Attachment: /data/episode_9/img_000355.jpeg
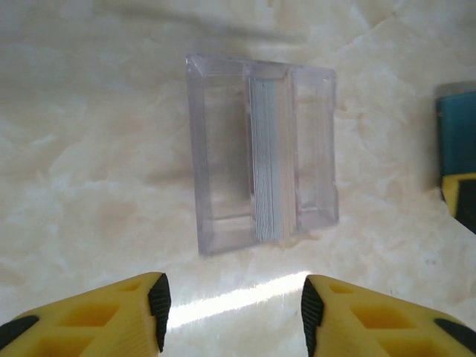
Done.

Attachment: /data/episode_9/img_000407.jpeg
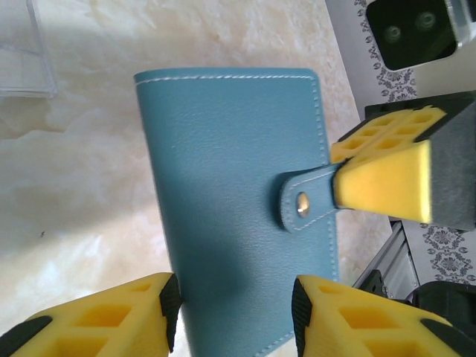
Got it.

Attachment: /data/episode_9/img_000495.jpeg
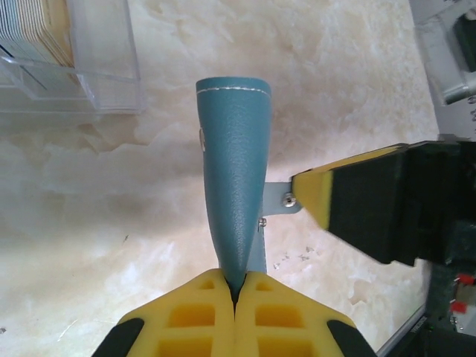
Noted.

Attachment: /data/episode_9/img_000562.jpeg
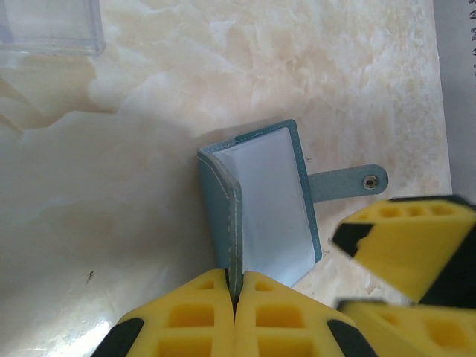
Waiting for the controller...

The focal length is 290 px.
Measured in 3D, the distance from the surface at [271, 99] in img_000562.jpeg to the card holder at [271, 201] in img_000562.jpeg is 7.0 centimeters.
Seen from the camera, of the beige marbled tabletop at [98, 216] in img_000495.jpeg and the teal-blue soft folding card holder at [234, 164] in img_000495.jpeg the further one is the beige marbled tabletop.
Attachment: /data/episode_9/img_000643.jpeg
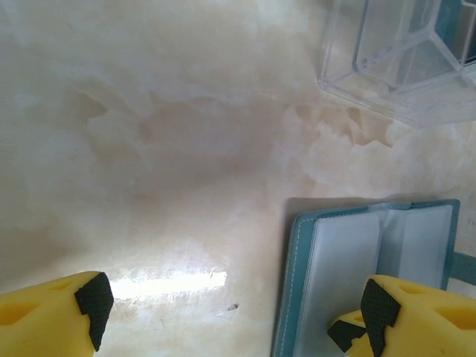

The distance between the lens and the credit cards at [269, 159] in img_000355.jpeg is 15.3 centimeters.
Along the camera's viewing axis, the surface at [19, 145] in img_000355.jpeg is 17.5 centimeters out.
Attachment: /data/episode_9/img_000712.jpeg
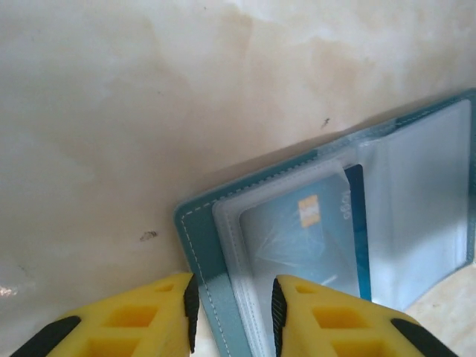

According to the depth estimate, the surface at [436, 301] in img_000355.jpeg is 30.0 centimeters from the camera.
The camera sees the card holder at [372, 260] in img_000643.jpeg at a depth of 17.6 centimeters.
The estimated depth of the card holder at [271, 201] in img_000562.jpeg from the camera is 16.2 centimeters.
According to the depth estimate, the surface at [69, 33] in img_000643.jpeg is 9.5 centimeters from the camera.
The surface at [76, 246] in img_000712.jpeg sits 8.7 centimeters from the camera.
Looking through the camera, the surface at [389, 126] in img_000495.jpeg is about 43.1 centimeters away.
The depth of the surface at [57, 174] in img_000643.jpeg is 10.0 centimeters.
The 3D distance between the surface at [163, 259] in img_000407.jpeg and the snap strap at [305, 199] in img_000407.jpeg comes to 14.5 centimeters.
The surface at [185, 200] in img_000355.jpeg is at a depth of 20.9 centimeters.
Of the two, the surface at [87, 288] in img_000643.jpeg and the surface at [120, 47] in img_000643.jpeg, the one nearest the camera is the surface at [87, 288] in img_000643.jpeg.
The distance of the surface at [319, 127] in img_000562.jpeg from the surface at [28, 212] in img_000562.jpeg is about 19.5 centimeters.
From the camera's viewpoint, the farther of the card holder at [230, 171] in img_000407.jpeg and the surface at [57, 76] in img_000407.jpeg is the surface at [57, 76] in img_000407.jpeg.
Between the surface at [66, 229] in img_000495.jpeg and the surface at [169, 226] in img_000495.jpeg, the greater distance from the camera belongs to the surface at [169, 226] in img_000495.jpeg.
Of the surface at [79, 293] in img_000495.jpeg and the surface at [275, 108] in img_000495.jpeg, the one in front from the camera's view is the surface at [79, 293] in img_000495.jpeg.
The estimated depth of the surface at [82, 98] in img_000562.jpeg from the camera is 11.3 centimeters.
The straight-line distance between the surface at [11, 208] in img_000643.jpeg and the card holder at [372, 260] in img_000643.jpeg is 18.1 centimeters.
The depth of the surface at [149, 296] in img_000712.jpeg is 7.4 centimeters.
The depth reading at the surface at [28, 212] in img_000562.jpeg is 10.1 centimeters.
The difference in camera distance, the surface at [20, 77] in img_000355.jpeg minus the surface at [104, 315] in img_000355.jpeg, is 10.0 centimeters.
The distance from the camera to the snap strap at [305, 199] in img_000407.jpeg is 11.5 centimeters.
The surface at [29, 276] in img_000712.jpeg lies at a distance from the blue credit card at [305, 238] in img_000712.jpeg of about 9.0 centimeters.
